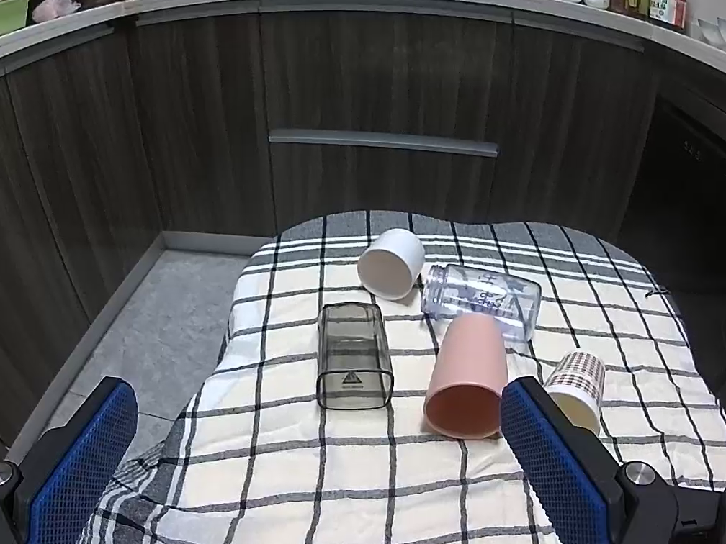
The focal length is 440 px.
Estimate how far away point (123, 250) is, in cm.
119.2
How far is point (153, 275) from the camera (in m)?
1.366
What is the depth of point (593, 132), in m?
0.959
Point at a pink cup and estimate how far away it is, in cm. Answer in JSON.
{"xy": [464, 377], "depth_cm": 33.9}
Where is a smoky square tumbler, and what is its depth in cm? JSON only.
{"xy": [354, 357], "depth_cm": 44.9}
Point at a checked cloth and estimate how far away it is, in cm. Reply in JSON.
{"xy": [324, 523], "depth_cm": 30.4}
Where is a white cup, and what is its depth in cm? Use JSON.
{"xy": [390, 264], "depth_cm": 49.8}
